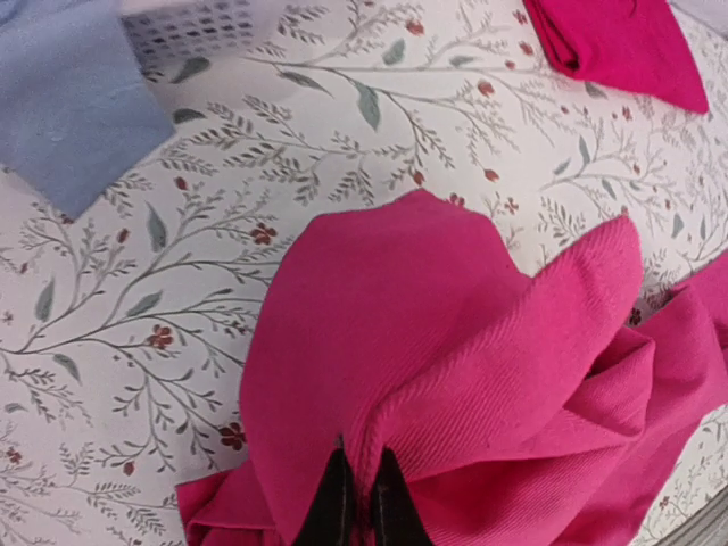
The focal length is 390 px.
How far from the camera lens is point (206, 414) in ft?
0.701

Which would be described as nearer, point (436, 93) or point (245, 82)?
point (245, 82)

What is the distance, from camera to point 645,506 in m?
0.253

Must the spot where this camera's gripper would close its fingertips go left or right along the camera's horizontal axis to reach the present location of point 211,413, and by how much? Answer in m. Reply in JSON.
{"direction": "left", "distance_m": 0.092}

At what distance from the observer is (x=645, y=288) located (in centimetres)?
28.6

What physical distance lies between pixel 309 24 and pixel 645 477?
0.491 metres

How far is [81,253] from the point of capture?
207 mm

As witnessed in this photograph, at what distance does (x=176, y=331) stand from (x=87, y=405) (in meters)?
0.085

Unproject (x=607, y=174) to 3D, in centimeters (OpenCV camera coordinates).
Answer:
(21.8, -8.2, 28.8)

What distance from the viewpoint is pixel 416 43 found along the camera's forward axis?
0.869 ft

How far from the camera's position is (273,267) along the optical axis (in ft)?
0.755

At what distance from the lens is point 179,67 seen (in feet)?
0.754

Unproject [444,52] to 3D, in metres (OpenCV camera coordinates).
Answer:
(0.066, -0.169, 0.269)

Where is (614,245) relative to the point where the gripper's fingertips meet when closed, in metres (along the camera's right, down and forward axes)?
(0.072, -0.058, 0.000)

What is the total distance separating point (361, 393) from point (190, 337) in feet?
0.536

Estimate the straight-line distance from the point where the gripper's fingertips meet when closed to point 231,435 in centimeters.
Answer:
15.4

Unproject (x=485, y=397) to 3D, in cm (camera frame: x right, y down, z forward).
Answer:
(3.1, 3.2, 8.8)

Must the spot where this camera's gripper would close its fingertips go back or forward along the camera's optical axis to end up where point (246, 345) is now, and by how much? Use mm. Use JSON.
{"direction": "forward", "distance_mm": 129}

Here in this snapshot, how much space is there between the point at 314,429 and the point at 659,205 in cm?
38.2

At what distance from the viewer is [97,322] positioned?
0.206 metres

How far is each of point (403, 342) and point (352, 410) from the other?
0.023 m

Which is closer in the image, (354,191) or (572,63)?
(354,191)

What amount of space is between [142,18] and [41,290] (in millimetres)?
183

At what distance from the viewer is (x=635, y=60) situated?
0.279 m

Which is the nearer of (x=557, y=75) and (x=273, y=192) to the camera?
(x=273, y=192)
